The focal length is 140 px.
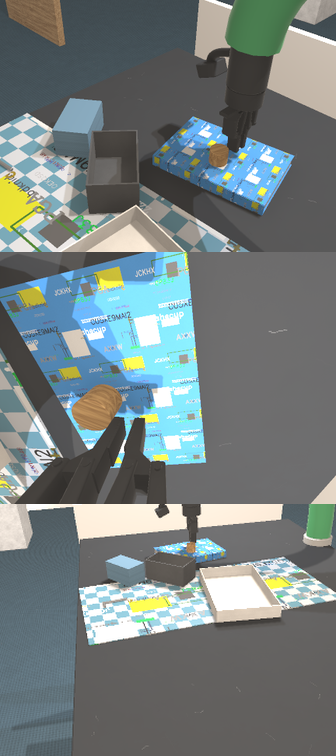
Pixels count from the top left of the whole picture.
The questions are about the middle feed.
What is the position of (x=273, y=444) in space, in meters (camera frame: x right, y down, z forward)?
(0.128, 0.080, 0.166)

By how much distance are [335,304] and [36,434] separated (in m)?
0.333

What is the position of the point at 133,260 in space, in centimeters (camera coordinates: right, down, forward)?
(-2.1, -7.1, 8.2)

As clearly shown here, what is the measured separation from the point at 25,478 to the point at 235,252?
40.0cm

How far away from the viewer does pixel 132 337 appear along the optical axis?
10.1 centimetres

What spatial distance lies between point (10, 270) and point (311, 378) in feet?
0.895

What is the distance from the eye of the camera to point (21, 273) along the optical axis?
106mm

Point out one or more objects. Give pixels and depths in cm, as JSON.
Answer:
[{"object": "cylinder", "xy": [97, 408], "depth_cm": 9.9}, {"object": "book", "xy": [120, 346], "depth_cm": 10.5}]

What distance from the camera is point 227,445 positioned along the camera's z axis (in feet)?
0.561

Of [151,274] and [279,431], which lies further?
[279,431]

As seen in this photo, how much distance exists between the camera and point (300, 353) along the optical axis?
0.120 meters

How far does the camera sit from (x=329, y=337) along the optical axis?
0.371 ft

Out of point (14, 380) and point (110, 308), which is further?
point (14, 380)

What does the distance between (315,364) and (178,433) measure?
0.463 feet

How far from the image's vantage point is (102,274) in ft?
0.282

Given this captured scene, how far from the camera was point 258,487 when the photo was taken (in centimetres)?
20.4

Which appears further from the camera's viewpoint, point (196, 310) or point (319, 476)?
point (319, 476)

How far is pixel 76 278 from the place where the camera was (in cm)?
8.8
